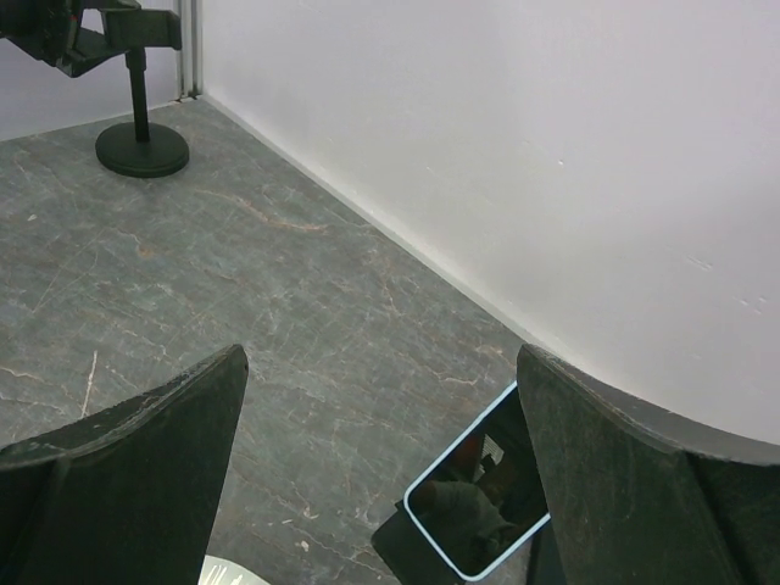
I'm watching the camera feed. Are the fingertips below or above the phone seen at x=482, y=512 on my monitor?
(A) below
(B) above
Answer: B
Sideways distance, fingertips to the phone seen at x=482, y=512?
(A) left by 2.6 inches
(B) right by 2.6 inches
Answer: B
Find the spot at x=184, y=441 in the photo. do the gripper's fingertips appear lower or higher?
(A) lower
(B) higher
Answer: B
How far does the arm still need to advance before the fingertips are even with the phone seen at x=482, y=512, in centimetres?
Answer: 1.4 centimetres
